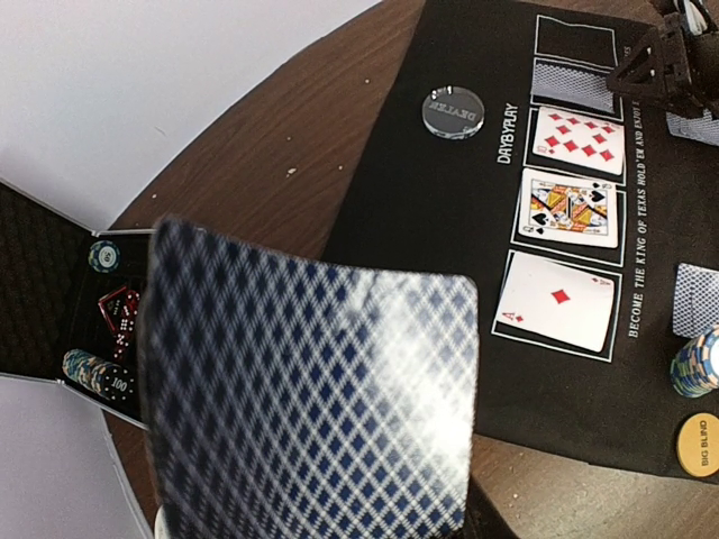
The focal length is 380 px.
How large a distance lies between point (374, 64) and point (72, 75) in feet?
1.176

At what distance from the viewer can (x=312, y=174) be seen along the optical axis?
0.366 m

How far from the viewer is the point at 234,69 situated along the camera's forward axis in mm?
417

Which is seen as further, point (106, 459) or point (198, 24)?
point (106, 459)

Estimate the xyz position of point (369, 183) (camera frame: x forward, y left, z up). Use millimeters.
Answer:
(337, 1, 88)

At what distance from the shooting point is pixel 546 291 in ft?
0.863

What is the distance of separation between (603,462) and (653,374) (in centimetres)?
7.5

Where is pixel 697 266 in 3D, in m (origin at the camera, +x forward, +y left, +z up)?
(0.230, -0.269, 0.011)

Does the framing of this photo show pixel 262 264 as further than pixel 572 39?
No

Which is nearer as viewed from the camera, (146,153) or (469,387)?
(469,387)

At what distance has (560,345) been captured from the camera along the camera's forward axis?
0.815 feet

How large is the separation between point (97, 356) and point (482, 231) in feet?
1.456

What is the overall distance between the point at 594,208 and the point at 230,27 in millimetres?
450

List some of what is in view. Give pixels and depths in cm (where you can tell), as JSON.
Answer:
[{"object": "orange disc", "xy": [701, 442]}, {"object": "clear dealer disc", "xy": [451, 112]}, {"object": "open metal case", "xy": [66, 326], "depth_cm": 36.6}, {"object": "grey-blue-backed card", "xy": [315, 394], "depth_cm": 5.4}]

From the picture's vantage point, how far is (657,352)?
22.5 cm

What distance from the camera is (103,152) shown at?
1.268 ft

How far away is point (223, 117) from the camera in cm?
44.6

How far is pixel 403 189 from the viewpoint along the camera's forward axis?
12.78 inches
